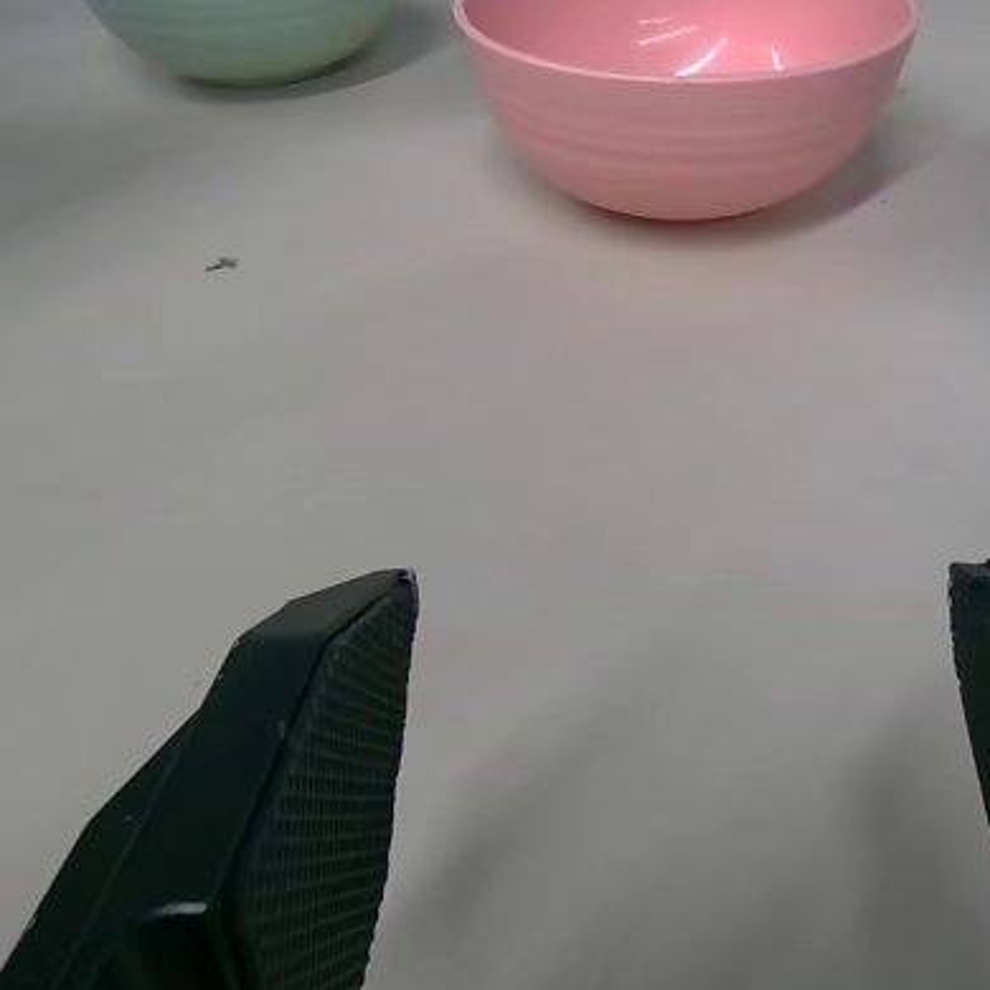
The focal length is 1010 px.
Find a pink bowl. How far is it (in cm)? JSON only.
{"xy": [613, 102], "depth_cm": 24.3}
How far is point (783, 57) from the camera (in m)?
0.33
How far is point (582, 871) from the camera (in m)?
0.14
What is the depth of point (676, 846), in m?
0.14
